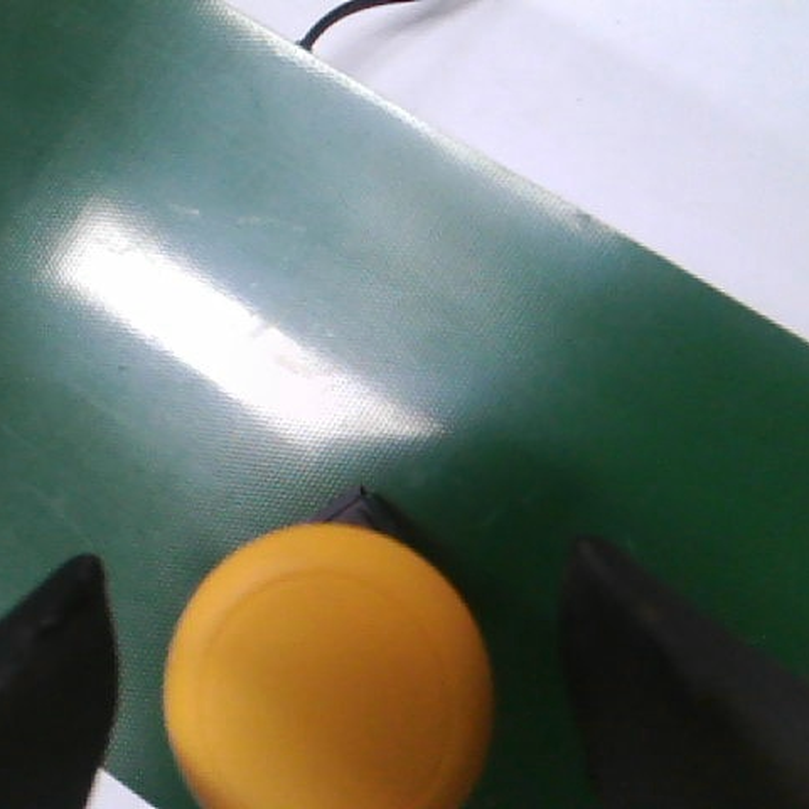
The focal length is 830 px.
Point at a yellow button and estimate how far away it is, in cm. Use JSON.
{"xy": [329, 668], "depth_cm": 8.9}
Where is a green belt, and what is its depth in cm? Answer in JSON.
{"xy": [218, 253], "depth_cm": 17.5}
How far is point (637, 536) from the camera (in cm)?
16.2
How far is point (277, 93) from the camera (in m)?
0.18
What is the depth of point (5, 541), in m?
0.17
